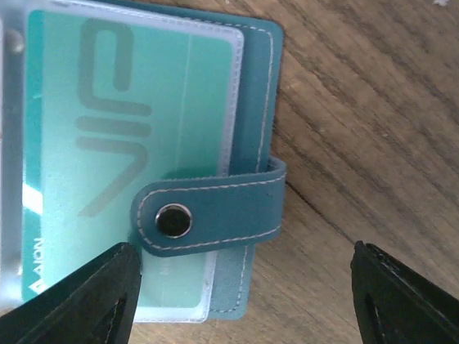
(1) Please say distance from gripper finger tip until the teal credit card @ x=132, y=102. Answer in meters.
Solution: The teal credit card @ x=132, y=102 is 0.057 meters away.
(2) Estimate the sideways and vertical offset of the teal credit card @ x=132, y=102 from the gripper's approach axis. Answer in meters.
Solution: The in-plane displacement from the gripper axis to the teal credit card @ x=132, y=102 amounts to 0.032 meters left and 0.045 meters up.
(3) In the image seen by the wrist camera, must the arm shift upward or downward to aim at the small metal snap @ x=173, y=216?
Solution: Shift up, then it points at the small metal snap @ x=173, y=216.
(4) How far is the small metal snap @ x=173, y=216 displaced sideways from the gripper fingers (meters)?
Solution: 0.019 meters left.
